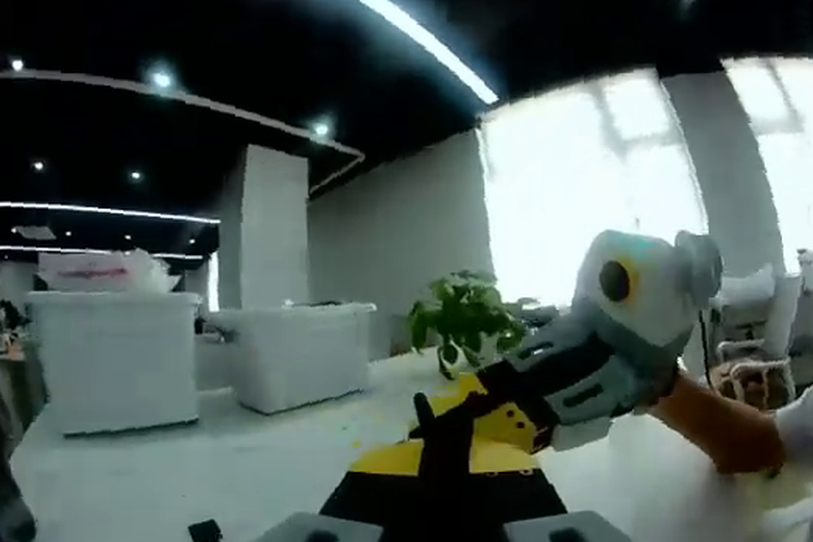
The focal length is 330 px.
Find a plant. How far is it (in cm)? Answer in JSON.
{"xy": [468, 312], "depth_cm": 96.2}
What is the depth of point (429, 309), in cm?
103.7
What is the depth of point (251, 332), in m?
0.592
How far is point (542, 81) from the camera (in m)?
2.564
